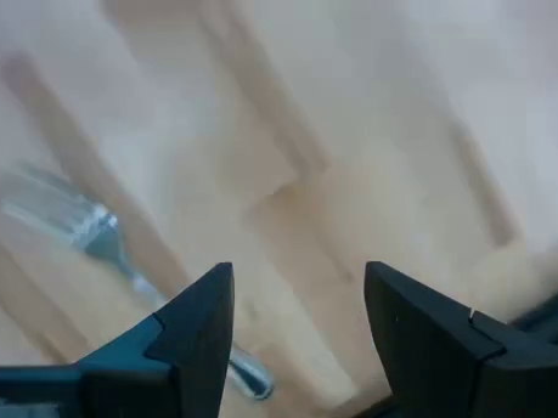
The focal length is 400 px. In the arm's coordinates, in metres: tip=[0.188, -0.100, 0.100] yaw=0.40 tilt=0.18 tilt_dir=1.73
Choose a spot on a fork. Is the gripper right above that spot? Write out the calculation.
Fork: at (85, 225)
Going straight down, the gripper lands at: (281, 211)
Gap right in the image ~ -0.106 m
Gap up in the image ~ -0.007 m
Image right, in the arm's axes = (cos(yaw), sin(yaw)) = (cos(0.40), sin(0.40)) = (0.921, 0.389)
Image up, in the arm's axes = (-sin(yaw), cos(yaw)) = (-0.389, 0.921)
Move = gap right * image right + gap up * image up = -0.106 * (0.921, 0.389) + (-0.007) * (-0.389, 0.921) = (-0.095, -0.048) m
New position = tip + move = (0.188, -0.100) + (-0.095, -0.048) = (0.093, -0.148) m
Length of the move = sqrt((-0.095)**2 + (-0.048)**2) = 0.106 m
Lined up (within 0.02 m)? 0.106 >= 0.02, so no
